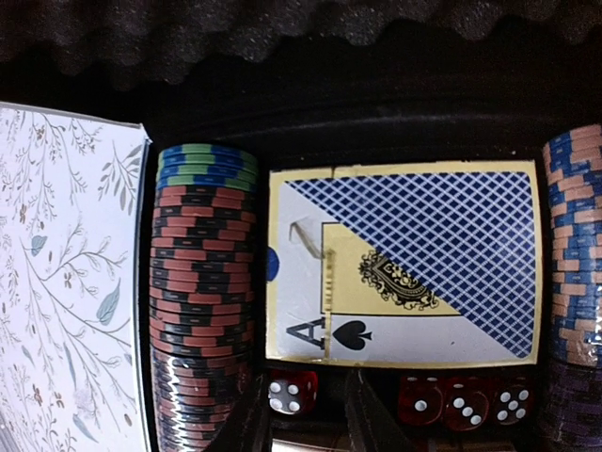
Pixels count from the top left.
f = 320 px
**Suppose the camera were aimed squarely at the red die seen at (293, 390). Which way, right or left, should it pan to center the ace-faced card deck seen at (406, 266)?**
right

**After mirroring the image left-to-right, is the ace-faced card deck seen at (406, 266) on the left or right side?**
left

